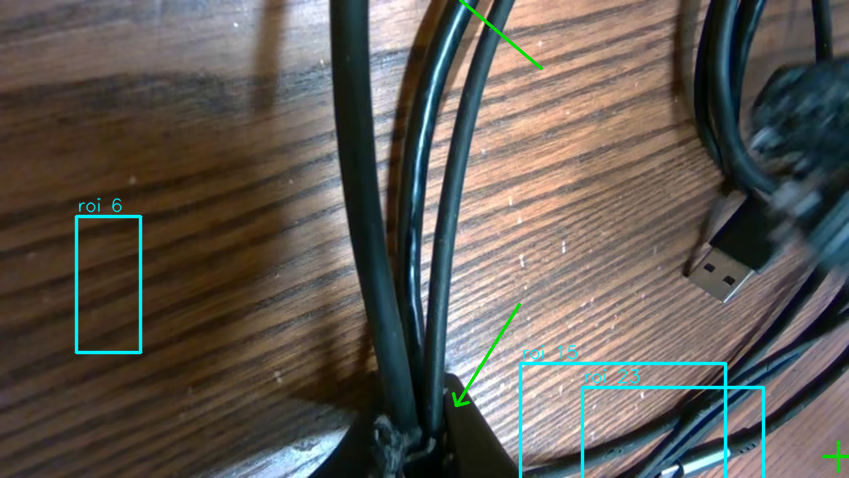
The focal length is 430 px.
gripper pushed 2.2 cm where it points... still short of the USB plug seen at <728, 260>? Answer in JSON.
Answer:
{"value": true}
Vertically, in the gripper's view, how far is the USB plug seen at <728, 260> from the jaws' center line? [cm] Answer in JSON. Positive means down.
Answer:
{"down_cm": -1.0}
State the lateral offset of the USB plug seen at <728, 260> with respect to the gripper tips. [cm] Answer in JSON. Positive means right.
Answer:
{"right_cm": 9.1}
